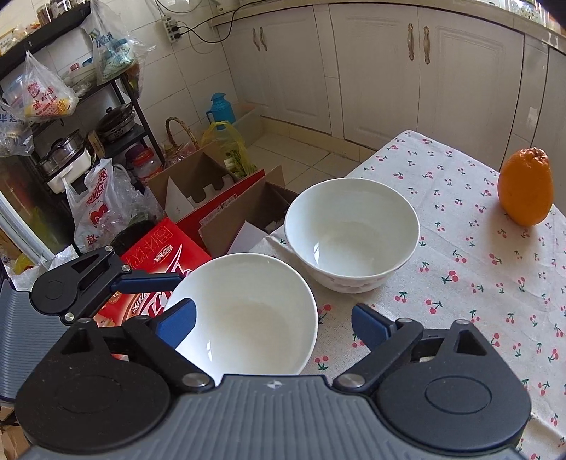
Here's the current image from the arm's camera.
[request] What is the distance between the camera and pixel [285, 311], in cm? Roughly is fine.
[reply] 19 cm.
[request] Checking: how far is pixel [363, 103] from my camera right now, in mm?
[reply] 970 mm.
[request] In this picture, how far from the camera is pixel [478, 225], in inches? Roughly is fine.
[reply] 9 in.
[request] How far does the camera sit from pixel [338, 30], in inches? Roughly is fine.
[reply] 31 in.
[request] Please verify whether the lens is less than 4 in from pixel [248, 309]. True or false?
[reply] False.
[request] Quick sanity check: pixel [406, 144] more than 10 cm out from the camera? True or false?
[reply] True.
